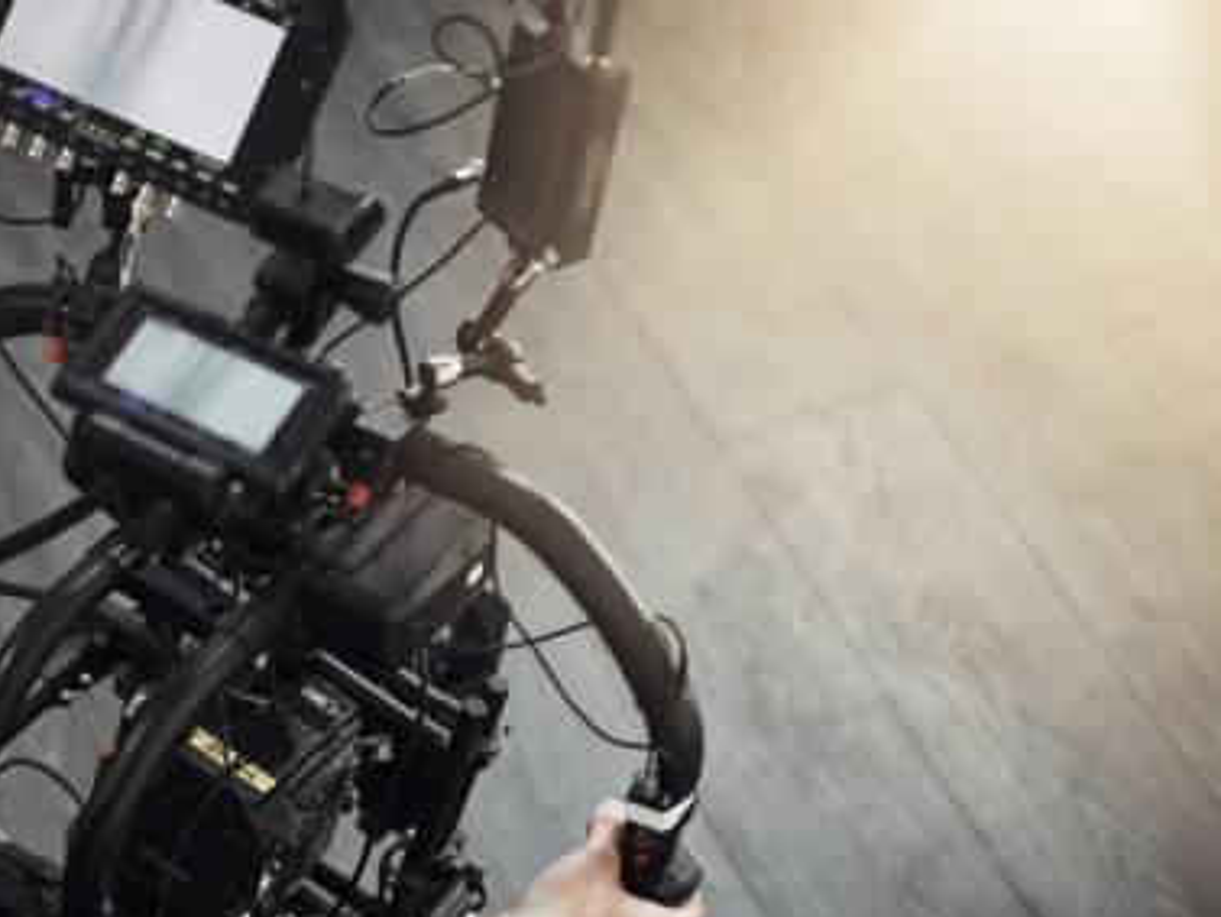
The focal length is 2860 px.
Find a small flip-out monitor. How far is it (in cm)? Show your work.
Position in the image: (205, 390)
Opposite edges: (85, 345), (328, 435)
Apparent span = √((328 - 85)² + (435 - 345)²) = 259 px
Physical span ≈ 14.0 cm
Distance from the camera = focal length · physical span / apparent span = 2860 · 14.0 / 259 = 154.6 cm
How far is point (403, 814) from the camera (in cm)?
190.8
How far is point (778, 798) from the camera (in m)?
2.30
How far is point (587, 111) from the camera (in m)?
1.55
